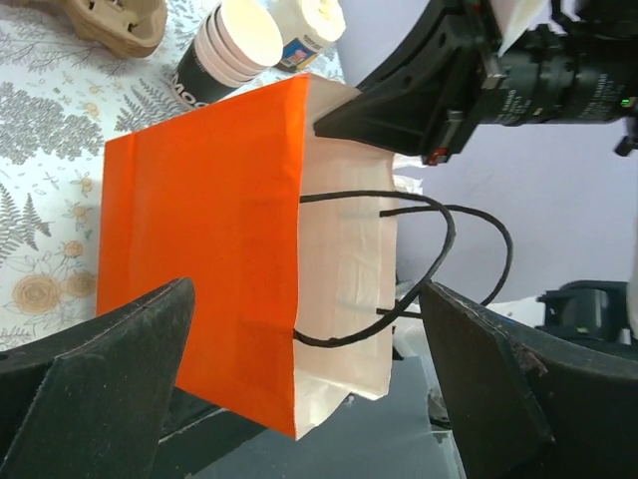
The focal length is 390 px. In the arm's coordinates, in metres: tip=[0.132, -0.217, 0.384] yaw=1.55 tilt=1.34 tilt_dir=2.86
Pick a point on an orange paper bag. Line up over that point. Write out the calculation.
Orange paper bag: at (202, 189)
Spot straight below the gripper: (43, 347)
Gap right in the picture ≈ 0.021 m
Gap up in the picture ≈ 0.097 m
Picture right, in the arm's axes = (cos(yaw), sin(yaw)) = (cos(1.55), sin(1.55)) = (0.021, 1.000)
Picture up, in the arm's axes = (-sin(yaw), cos(yaw)) = (-1.000, 0.021)
Move = gap right × picture right + gap up × picture up = 0.021 × (0.021, 1.000) + 0.097 × (-1.000, 0.021) = (-0.097, 0.023) m
Target = tip + move = (0.132, -0.217) + (-0.097, 0.023) = (0.035, -0.194) m
Distance to move = √((-0.097)² + 0.023²) = 0.100 m
Lined up before the move (within 0.02 m)? 0.100 ≥ 0.02, so no
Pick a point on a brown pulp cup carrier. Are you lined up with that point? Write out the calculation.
Brown pulp cup carrier: at (112, 27)
Spot straight below the gripper: (43, 347)
Gap right in the picture ≈ -0.024 m (as if seen from straight overhead; perspective puts the point's pixel right of the landing spot)
Gap up in the picture ≈ 0.341 m
Picture right, in the arm's axes = (cos(yaw), sin(yaw)) = (cos(1.55), sin(1.55)) = (0.021, 1.000)
Picture up, in the arm's axes = (-sin(yaw), cos(yaw)) = (-1.000, 0.021)
Move = gap right × picture right + gap up × picture up = -0.024 × (0.021, 1.000) + 0.341 × (-1.000, 0.021) = (-0.342, -0.017) m
Target = tip + move = (0.132, -0.217) + (-0.342, -0.017) = (-0.210, -0.234) m
Distance to move = √((-0.342)² + (-0.017)²) = 0.342 m
Lined up (within 0.02 m)? 0.342 ≥ 0.02, so no
